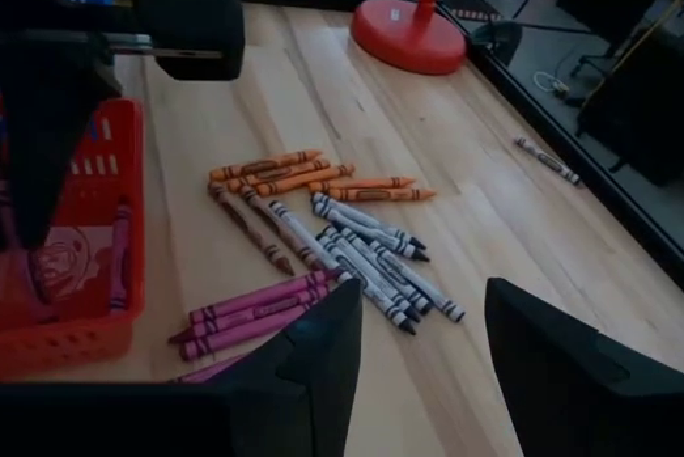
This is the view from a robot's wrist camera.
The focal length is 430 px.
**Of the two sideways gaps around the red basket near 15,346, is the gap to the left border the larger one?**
No.

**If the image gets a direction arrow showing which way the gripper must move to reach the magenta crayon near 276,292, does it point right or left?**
Left.

